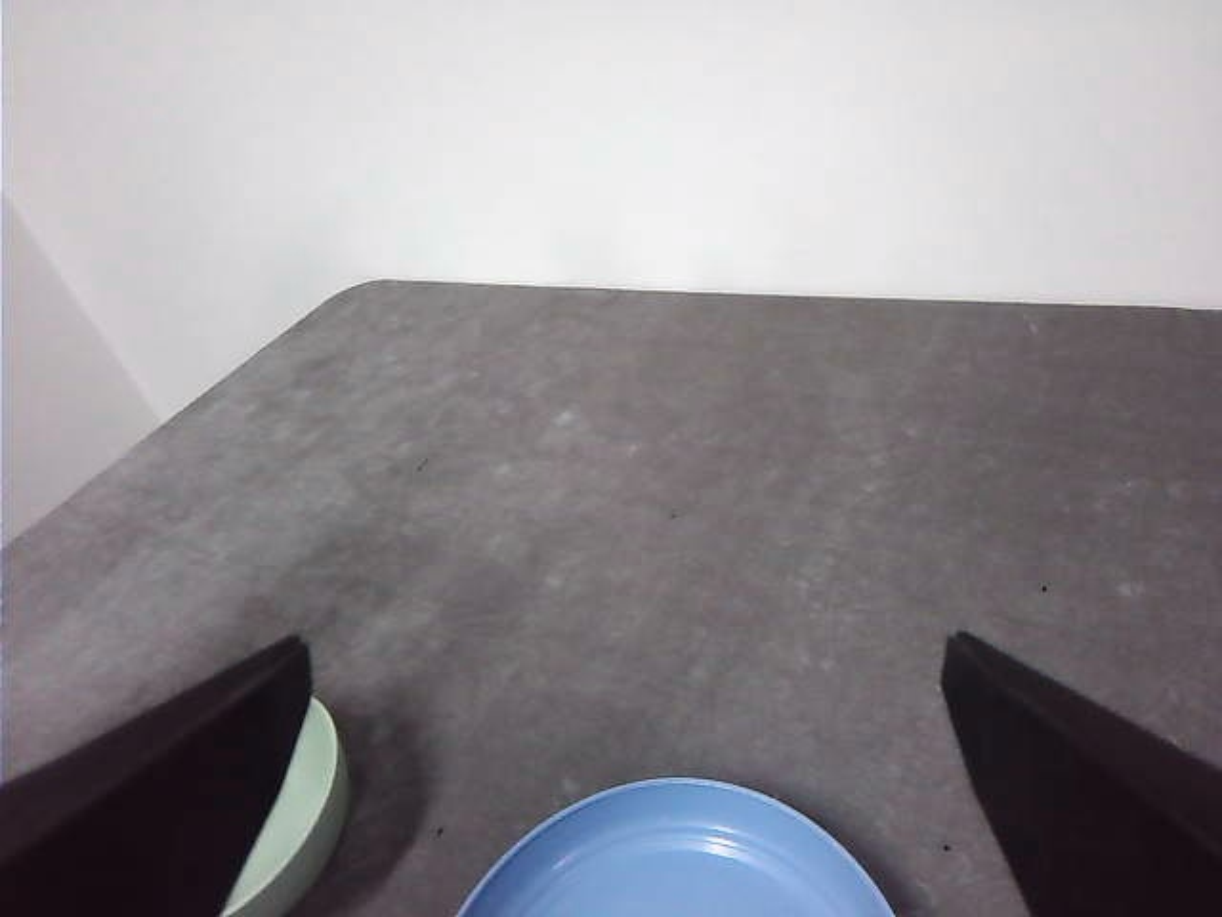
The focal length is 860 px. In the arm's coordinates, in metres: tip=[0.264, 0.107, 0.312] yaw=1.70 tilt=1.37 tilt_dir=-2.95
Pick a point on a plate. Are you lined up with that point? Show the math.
Plate: at (676, 858)
Spot straight below the gripper: below the image
Error right in the image ≈ -0.056 m
Error up in the image ≈ 0.153 m
Image right, in the arm's axes = (cos(yaw), sin(yaw)) = (cos(1.70), sin(1.70)) = (-0.129, 0.992)
Image up, in the arm's axes = (-sin(yaw), cos(yaw)) = (-0.992, -0.129)
Move = error right × image right + error up × image up = -0.056 × (-0.129, 0.992) + 0.153 × (-0.992, -0.129) = (-0.145, -0.075) m
New position = tip + move = (0.264, 0.107) + (-0.145, -0.075) = (0.119, 0.032) m
Distance to move = √((-0.145)² + (-0.075)²) = 0.163 m
Lined up (within 0.02 m)? 0.163 ≥ 0.02, so no
